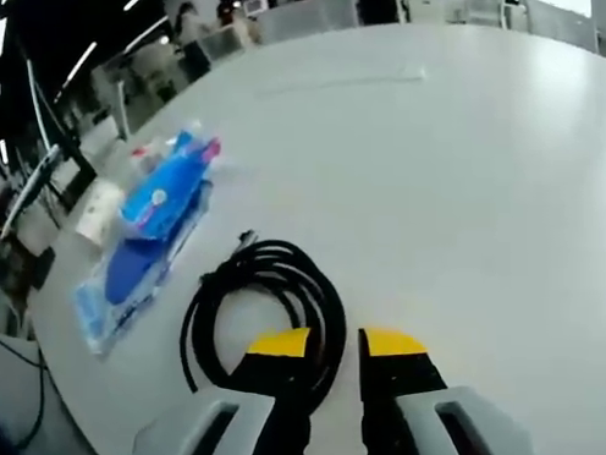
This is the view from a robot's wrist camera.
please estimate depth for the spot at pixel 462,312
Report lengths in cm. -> 12.0 centimeters
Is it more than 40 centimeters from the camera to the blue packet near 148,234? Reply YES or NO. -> NO
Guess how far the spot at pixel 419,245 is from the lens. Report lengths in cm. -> 15.6 centimeters
